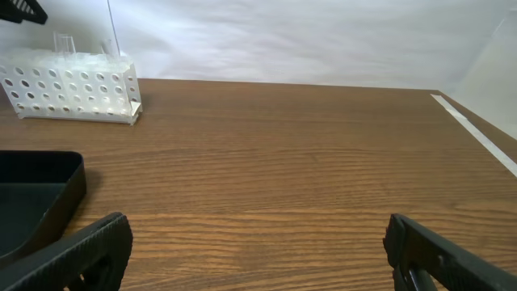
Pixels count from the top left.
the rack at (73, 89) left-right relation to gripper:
left
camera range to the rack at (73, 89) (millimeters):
393
